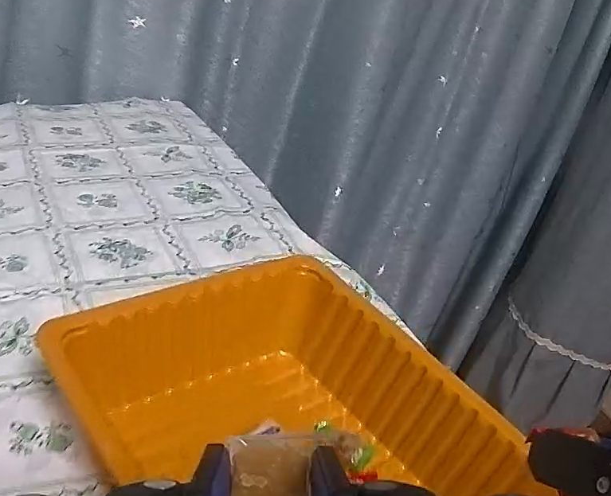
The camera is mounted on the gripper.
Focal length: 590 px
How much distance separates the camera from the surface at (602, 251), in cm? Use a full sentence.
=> The camera sees the surface at (602, 251) at a depth of 116.5 centimeters.
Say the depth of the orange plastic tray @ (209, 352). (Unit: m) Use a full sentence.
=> The orange plastic tray @ (209, 352) lies at roughly 0.394 meters from the camera.
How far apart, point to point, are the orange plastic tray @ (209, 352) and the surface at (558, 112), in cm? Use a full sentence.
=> In the real scene, the orange plastic tray @ (209, 352) and the surface at (558, 112) are separated by 112.4 centimeters, point to point.
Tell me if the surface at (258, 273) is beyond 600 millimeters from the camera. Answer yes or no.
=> No
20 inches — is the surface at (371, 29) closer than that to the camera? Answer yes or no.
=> No
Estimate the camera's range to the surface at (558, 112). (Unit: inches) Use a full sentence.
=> From the lens, the surface at (558, 112) is about 48.8 inches away.
